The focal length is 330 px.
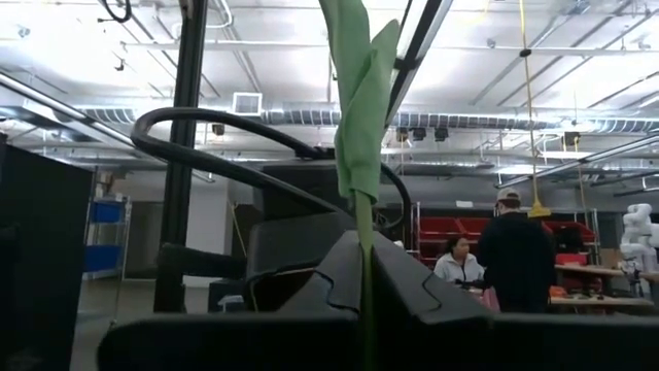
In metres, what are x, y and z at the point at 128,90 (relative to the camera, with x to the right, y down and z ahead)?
(-2.318, -1.106, 3.764)

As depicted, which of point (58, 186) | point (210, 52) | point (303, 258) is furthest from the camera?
point (210, 52)

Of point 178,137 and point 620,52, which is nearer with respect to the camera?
point 178,137

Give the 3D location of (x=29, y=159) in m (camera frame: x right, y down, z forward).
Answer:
(-1.892, -0.175, 2.062)

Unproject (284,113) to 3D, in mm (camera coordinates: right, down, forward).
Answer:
(-558, -877, 3990)

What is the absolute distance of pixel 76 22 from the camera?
283.0cm

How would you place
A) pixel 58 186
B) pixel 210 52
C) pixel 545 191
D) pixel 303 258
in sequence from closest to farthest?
pixel 303 258 → pixel 58 186 → pixel 210 52 → pixel 545 191

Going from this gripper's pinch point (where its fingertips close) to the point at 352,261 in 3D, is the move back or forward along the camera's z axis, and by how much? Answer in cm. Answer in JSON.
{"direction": "back", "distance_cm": 2.7}

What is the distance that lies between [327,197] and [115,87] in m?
4.411

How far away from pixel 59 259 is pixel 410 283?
9.911 ft

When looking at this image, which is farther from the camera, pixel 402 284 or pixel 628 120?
pixel 628 120

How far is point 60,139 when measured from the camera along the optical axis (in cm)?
431.0

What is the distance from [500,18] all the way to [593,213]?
328.7 cm

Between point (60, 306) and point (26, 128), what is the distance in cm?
292.6

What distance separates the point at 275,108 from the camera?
13.030 ft

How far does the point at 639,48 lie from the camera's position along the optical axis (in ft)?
10.004

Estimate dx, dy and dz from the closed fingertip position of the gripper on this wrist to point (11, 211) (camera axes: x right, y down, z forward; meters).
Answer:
(-1.907, 0.128, 1.846)

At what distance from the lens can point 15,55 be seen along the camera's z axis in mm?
3238

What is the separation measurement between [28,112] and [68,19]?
1567 millimetres

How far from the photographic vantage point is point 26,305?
2.069m

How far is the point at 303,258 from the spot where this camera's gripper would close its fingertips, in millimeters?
40

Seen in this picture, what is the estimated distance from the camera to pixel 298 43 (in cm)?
314.3

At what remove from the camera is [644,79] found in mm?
3592

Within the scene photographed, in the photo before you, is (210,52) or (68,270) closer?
(68,270)

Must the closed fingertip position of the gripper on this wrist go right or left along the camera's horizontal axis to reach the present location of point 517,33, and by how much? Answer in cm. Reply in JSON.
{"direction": "right", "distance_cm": 168.1}

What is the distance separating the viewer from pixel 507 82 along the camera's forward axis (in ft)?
12.363

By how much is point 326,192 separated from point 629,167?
613.7cm
